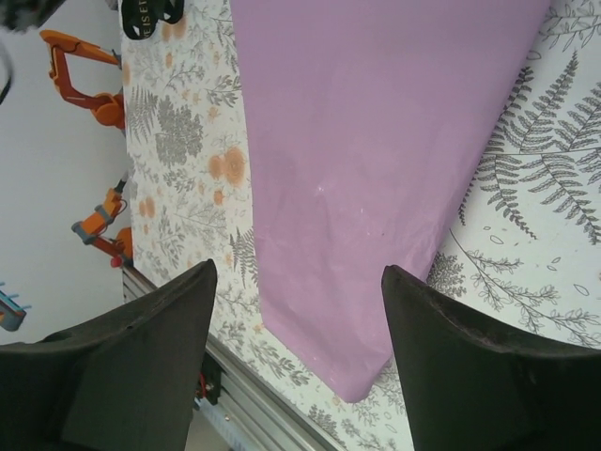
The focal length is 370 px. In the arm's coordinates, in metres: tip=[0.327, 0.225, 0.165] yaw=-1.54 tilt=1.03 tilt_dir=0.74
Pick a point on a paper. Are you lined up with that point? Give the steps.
Paper: pixel (376, 169)
Spot straight below the gripper: (464, 229)
Gap right in the picture ≈ -0.059 m
Gap up in the picture ≈ 0.039 m
Picture right, in the arm's axes = (cos(yaw), sin(yaw)) = (cos(-1.54), sin(-1.54)) = (0.031, -1.000)
Picture up, in the arm's axes = (-sin(yaw), cos(yaw)) = (1.000, 0.031)
Move = gap right × picture right + gap up × picture up = -0.059 × (0.031, -1.000) + 0.039 × (1.000, 0.031) = (0.037, 0.060) m
New position = tip + move = (0.327, 0.225) + (0.037, 0.060) = (0.364, 0.285) m
Length of the move = √(0.037² + 0.060²) = 0.070 m
Lined up (within 0.02 m)? 0.070 ≥ 0.02, so no
